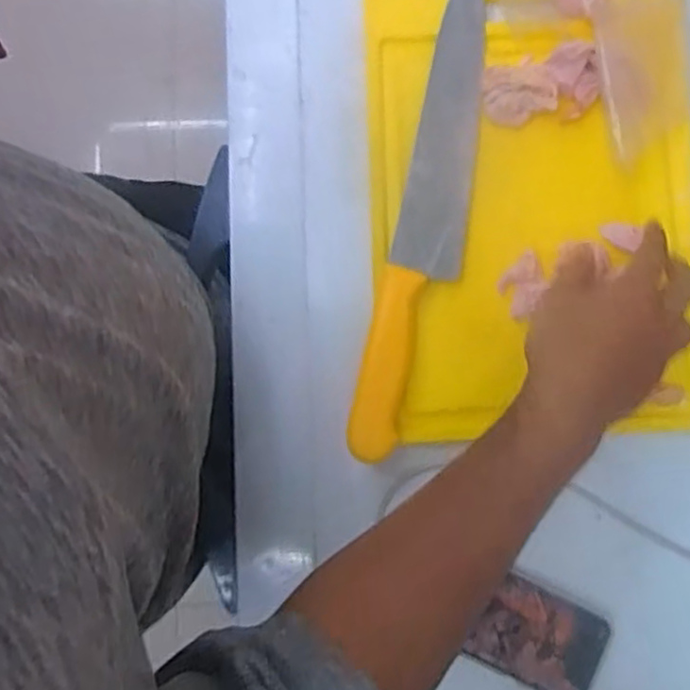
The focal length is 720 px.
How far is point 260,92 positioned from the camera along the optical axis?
0.55 m

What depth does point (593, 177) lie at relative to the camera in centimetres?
50.1

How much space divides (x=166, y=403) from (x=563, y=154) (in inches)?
12.64

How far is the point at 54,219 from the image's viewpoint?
1.198ft

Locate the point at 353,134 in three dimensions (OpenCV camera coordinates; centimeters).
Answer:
(0.6, -16.0, 53.1)

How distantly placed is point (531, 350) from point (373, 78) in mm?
235

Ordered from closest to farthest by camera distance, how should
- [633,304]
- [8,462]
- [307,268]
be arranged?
[8,462] → [633,304] → [307,268]

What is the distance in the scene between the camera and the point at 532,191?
0.51 metres

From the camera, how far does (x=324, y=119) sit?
0.54m

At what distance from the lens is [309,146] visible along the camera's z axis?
0.54m

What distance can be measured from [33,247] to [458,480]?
0.927ft

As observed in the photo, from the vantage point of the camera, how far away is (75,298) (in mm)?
347

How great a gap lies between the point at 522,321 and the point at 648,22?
0.23m

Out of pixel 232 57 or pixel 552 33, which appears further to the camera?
pixel 232 57

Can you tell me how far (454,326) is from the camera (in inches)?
20.35

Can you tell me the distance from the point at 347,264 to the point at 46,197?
22.2 centimetres

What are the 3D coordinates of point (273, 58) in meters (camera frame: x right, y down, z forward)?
(-0.056, -0.223, 0.542)

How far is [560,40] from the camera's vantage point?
48.9 cm

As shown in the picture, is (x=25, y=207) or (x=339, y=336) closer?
(x=25, y=207)

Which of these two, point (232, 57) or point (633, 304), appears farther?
point (232, 57)

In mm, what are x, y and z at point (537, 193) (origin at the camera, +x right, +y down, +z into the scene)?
(142, -112, 511)

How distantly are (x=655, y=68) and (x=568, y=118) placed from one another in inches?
2.80

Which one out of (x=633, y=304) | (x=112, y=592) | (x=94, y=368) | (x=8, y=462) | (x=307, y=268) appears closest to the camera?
(x=8, y=462)
